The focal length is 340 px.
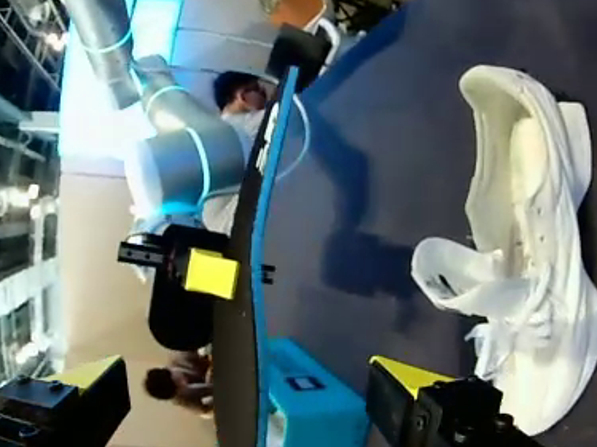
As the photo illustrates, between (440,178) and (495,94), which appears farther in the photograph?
(440,178)

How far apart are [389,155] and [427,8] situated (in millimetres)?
243

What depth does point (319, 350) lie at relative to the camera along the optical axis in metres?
0.64

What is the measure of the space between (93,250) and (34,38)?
540.8 centimetres

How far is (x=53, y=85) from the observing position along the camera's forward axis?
498.3 centimetres

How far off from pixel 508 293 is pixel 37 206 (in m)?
7.28

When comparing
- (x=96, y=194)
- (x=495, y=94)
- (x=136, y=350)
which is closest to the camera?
(x=495, y=94)

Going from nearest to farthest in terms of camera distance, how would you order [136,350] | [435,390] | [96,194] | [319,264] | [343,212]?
[435,390] → [343,212] → [319,264] → [96,194] → [136,350]

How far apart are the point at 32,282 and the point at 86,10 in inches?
271.89

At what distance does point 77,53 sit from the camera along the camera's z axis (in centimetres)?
143.2

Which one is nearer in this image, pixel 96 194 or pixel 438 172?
pixel 438 172

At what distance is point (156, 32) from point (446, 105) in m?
1.79

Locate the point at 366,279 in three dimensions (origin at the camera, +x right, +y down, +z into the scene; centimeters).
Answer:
(11.0, 8.7, 52.4)

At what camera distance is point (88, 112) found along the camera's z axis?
1.60 metres

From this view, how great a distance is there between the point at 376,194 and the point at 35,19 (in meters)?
6.80

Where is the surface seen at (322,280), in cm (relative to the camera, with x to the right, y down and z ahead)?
(4.9, 11.4, 66.6)

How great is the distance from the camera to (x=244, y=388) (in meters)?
0.15

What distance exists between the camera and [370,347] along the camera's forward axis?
0.48 m

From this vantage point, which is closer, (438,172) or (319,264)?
(438,172)

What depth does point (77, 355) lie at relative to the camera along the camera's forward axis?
7.231 ft

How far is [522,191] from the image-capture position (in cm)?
24.9

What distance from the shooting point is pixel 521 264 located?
25.0 cm

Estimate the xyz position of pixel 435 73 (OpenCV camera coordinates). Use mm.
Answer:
(193, -202, 403)
